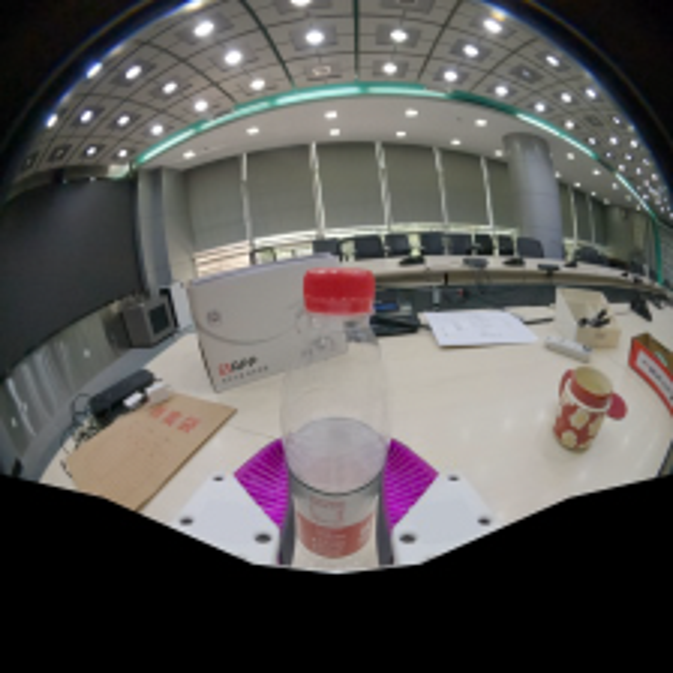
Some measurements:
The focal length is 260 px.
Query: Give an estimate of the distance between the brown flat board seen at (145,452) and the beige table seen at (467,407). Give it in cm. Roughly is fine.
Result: 52cm
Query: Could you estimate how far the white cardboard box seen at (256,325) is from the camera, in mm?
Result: 481mm
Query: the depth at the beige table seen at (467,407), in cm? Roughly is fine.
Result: 36cm
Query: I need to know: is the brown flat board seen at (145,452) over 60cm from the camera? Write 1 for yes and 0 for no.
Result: 0
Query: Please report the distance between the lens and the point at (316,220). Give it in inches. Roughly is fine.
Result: 187in
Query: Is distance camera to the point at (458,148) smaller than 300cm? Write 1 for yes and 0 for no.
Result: 0
